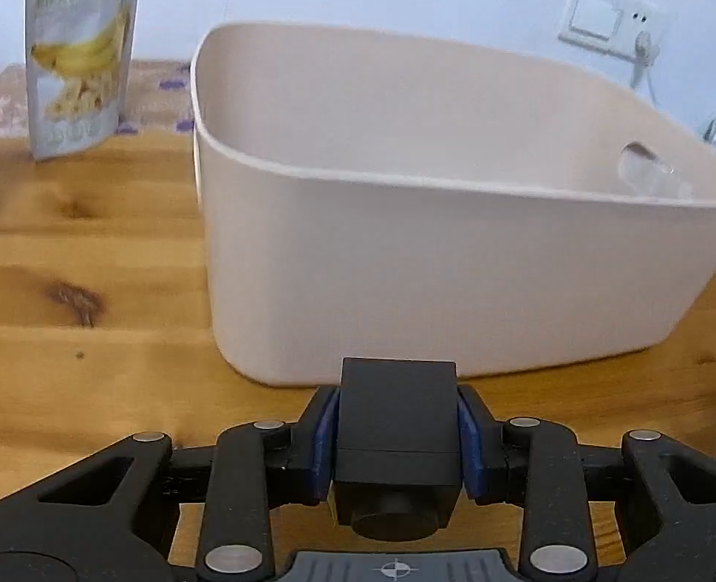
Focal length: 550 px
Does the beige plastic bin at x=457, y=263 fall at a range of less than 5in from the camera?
no
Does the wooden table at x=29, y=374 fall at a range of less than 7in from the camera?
no
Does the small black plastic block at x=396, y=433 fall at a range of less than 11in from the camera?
yes
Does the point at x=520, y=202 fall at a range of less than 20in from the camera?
yes
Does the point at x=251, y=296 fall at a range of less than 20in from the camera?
yes
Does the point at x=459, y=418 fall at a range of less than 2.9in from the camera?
no
